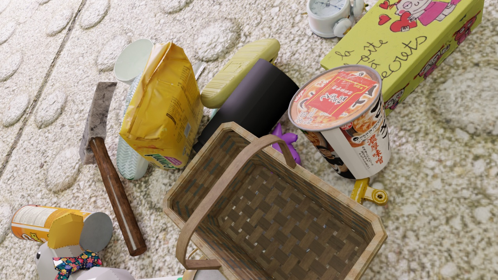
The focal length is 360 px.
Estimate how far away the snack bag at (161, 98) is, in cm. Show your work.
Edge pixels: (182, 49), (145, 159)
Actual size parallel to the image plane ~ 19.6 cm
Apparent size = sqrt((182 - 145)**2 + (159 - 49)**2) = 116 px
Distance = focal length * actual size / apparent size = 360 * 19.6 / 116 = 60.8 cm
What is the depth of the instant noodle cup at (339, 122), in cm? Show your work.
Edge pixels: (349, 64), (349, 179)
Actual size parallel to the image plane ~ 15.7 cm
Apparent size = 179 - 64 = 115 px
Distance = focal length * actual size / apparent size = 360 * 15.7 / 115 = 49.1 cm
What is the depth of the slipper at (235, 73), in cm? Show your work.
Edge pixels: (201, 102), (276, 39)
Actual size parallel to the image plane ~ 17.8 cm
Apparent size = sqrt((276 - 201)**2 + (102 - 39)**2) = 98 px
Distance = focal length * actual size / apparent size = 360 * 17.8 / 98 = 65.4 cm
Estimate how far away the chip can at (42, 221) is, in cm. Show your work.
Edge pixels: (12, 216), (112, 234)
Actual size parallel to the image plane ~ 20.2 cm
Apparent size = sqrt((112 - 12)**2 + (234 - 216)**2) = 102 px
Distance = focal length * actual size / apparent size = 360 * 20.2 / 102 = 71.3 cm
